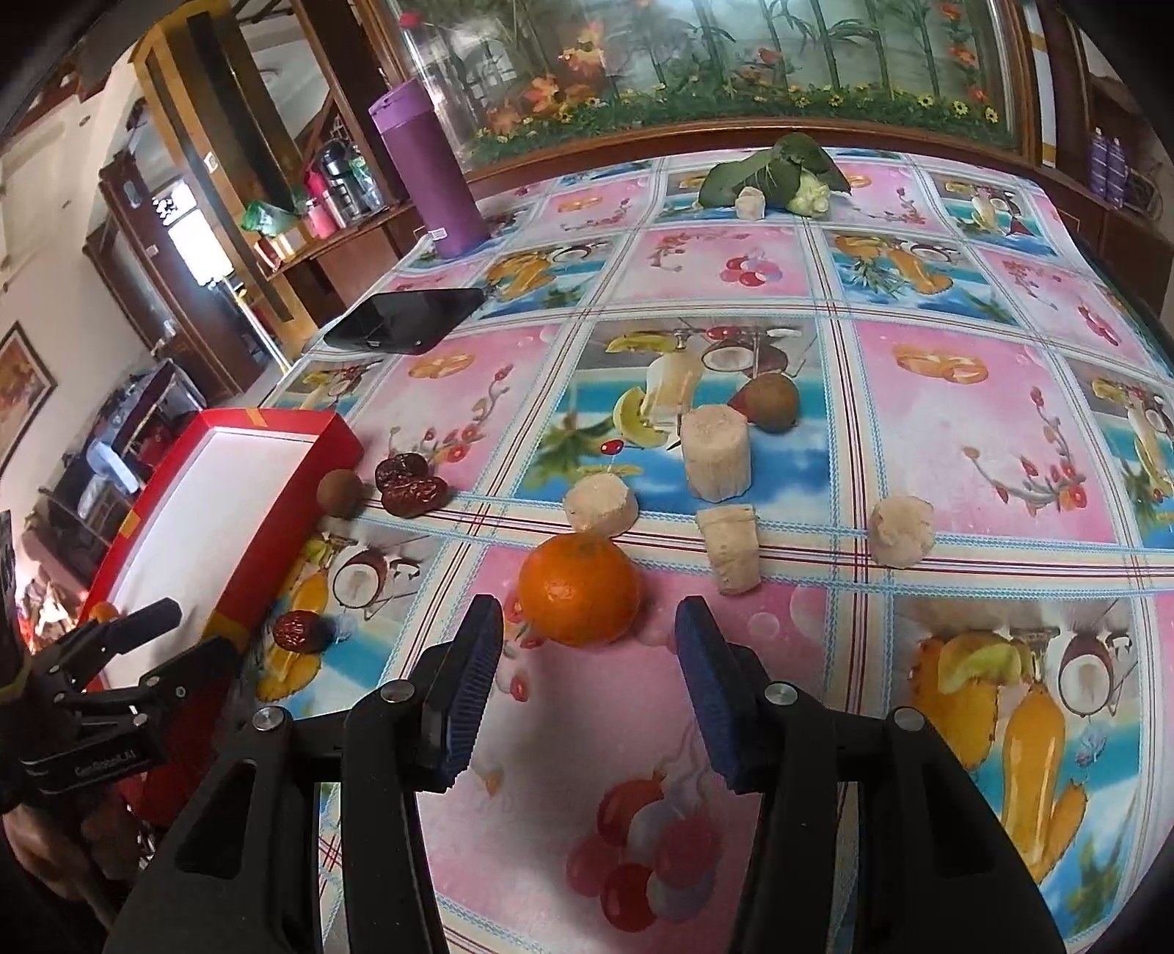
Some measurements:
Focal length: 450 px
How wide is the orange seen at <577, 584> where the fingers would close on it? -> about 1.4 inches
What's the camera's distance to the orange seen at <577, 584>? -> about 4.7 inches
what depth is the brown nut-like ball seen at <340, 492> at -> about 7.7 inches
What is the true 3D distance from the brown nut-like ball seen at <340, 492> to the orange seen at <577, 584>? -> about 5.6 inches
